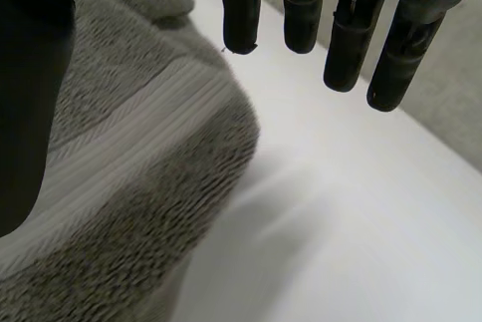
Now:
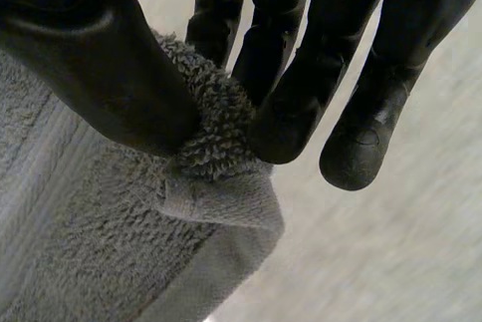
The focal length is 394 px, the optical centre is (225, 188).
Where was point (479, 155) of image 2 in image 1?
out of view
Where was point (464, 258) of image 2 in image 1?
out of view
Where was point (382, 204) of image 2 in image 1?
out of view
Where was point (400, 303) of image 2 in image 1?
out of view
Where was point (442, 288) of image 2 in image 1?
out of view
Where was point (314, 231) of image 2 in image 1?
out of view
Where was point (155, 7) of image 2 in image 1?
out of view
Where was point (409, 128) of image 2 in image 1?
out of view
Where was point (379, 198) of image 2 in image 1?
out of view
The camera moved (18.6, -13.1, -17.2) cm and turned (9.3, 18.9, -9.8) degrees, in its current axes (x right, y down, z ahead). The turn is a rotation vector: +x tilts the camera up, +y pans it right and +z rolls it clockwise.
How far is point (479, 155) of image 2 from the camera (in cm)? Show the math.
In image 1: out of view, so can't triangulate
Depth: about 59.4 cm
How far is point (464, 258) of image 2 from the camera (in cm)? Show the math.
In image 1: out of view, so can't triangulate
Depth: about 61.4 cm
